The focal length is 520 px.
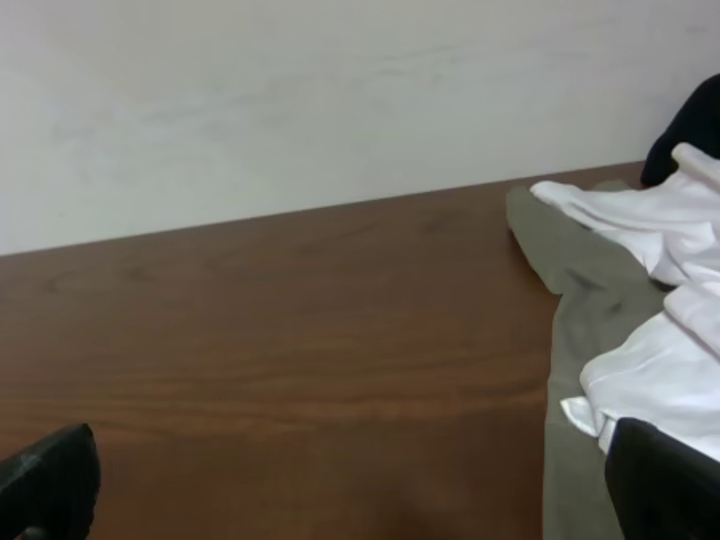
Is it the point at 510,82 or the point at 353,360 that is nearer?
the point at 353,360

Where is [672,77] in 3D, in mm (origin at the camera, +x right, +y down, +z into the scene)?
(316, -194, 527)

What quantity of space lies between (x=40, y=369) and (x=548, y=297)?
425 mm

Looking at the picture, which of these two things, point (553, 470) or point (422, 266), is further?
point (422, 266)

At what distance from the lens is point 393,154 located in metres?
0.58

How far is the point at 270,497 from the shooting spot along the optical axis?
11.43 inches

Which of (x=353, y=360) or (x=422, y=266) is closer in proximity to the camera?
(x=353, y=360)

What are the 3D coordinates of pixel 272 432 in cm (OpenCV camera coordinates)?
(-5.7, 10.4, 33.2)

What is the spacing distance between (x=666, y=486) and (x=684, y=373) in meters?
0.22

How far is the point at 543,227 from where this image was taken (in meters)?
0.46

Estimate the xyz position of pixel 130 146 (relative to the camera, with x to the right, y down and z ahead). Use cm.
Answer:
(-26.6, -14.3, 59.2)

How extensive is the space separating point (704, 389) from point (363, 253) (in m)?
0.31

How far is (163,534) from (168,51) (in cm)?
46.3

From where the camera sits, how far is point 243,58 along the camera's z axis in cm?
53.7

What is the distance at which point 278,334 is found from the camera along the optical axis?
0.42 m

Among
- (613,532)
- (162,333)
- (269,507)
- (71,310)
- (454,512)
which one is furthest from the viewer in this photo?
(71,310)

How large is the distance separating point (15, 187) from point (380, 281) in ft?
1.61

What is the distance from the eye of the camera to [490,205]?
0.55 meters

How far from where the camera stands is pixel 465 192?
58.3 cm

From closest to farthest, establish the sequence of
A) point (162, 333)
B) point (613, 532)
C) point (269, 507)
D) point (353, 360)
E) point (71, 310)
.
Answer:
1. point (613, 532)
2. point (269, 507)
3. point (353, 360)
4. point (162, 333)
5. point (71, 310)

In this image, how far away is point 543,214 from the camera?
469 mm

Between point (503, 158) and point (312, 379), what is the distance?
1.145 feet

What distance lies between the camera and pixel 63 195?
63.1 centimetres
